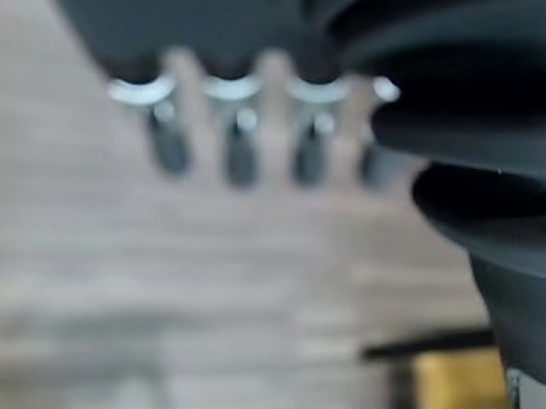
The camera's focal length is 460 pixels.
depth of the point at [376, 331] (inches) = 26.9
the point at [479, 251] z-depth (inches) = 3.2
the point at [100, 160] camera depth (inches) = 26.2
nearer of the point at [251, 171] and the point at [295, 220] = point at [251, 171]
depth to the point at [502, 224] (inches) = 3.1
